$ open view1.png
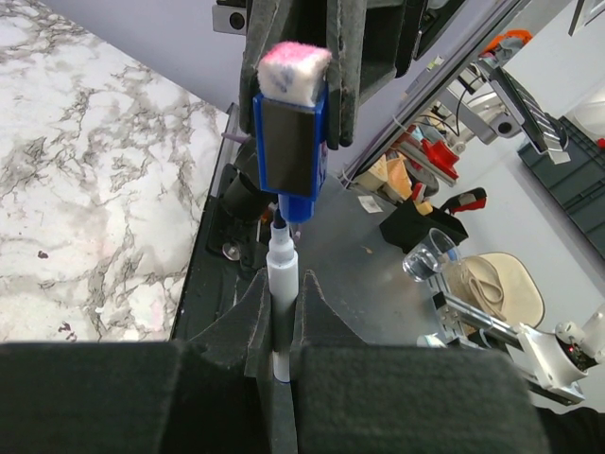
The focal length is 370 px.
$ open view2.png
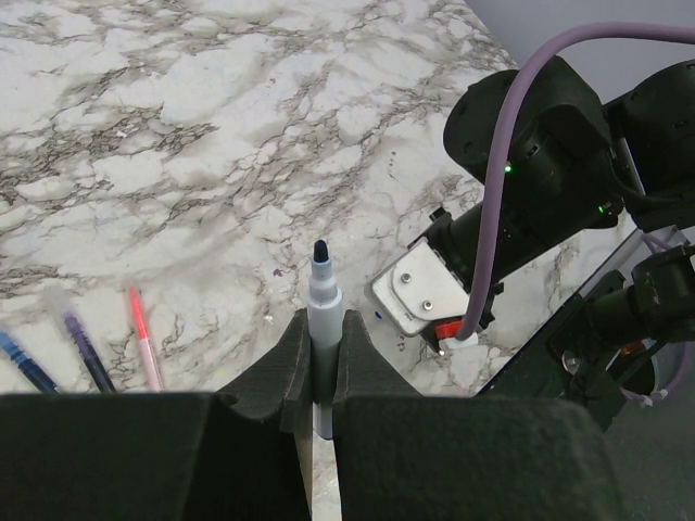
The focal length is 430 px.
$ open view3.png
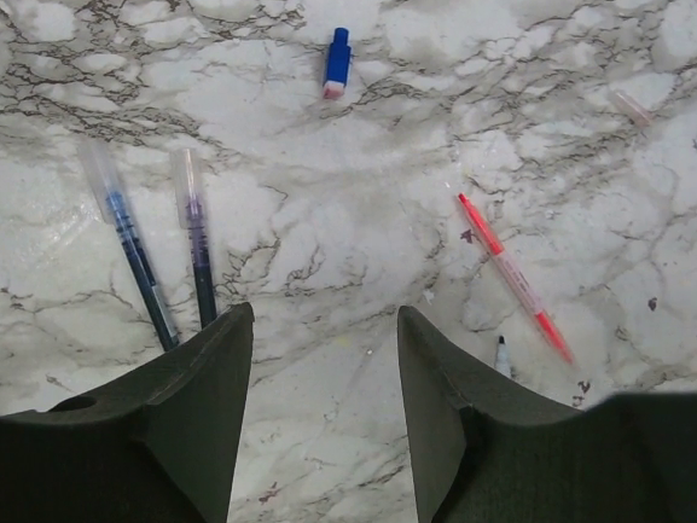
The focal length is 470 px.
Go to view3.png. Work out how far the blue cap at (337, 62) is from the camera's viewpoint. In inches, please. 10.8 inches
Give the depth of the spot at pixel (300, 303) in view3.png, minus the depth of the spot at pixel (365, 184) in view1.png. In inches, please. -24.4 inches
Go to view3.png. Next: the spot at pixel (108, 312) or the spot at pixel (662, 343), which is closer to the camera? the spot at pixel (108, 312)
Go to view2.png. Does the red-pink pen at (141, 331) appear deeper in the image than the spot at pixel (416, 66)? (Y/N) N
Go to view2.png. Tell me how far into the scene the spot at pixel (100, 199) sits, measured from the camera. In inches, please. 14.4 inches
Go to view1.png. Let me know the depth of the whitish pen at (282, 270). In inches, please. 4.2 inches
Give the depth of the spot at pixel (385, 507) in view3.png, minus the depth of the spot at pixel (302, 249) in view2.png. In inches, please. -4.9 inches
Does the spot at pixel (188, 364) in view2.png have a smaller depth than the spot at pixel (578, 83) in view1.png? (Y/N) Y
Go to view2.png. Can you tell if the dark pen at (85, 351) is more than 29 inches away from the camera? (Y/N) N
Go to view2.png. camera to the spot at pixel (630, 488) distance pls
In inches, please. 17.9 inches
